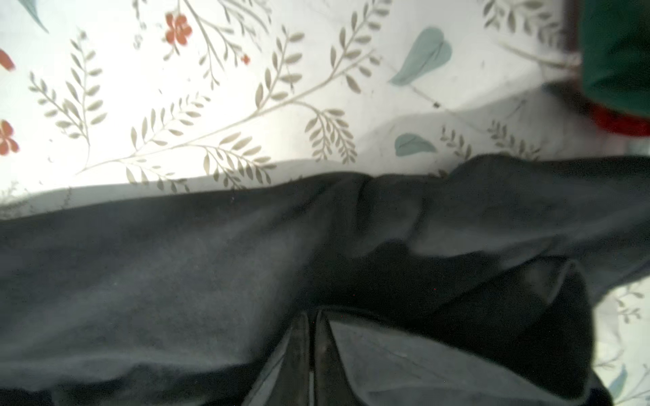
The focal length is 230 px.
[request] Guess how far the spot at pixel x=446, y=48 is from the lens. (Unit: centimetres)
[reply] 11.0
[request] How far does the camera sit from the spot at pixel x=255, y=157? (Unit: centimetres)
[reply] 12.2
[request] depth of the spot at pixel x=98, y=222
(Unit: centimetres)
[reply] 11.4
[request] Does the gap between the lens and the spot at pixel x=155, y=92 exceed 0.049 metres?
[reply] yes
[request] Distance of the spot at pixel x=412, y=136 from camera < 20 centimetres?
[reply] yes
